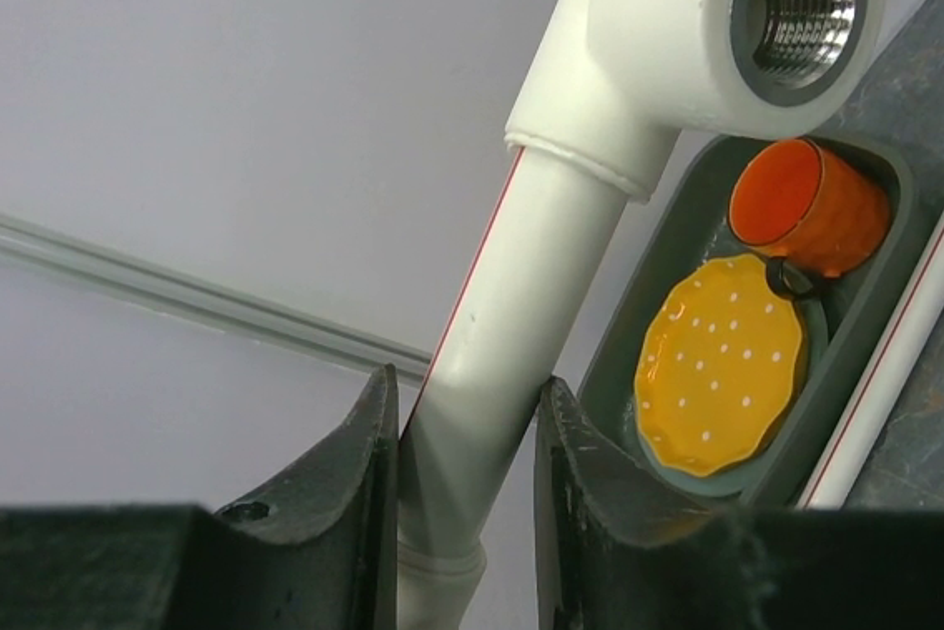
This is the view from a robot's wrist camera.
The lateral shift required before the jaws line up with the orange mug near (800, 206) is 22.9 cm right.
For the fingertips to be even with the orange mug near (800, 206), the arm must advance 27.3 cm.
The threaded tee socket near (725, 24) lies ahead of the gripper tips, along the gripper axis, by 1.0 cm.
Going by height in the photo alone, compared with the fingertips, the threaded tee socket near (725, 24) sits higher.
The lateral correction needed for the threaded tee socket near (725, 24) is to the right.
